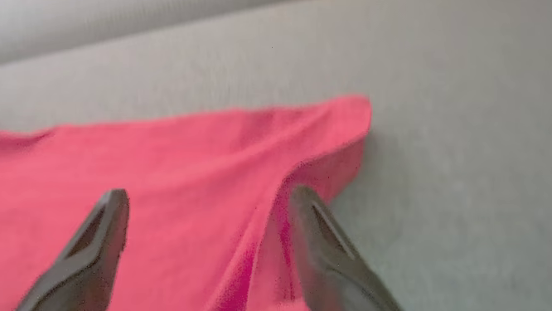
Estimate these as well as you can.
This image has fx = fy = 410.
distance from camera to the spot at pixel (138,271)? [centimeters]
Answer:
About 17.2 centimeters.
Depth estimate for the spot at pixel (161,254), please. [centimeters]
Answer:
About 17.7 centimeters.
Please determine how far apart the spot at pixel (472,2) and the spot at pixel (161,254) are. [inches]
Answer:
About 11.7 inches.
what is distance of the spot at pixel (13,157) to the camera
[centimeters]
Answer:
About 24.3 centimeters.
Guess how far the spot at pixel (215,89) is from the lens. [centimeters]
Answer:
About 27.7 centimeters.
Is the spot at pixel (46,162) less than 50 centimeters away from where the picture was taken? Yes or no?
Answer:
Yes.
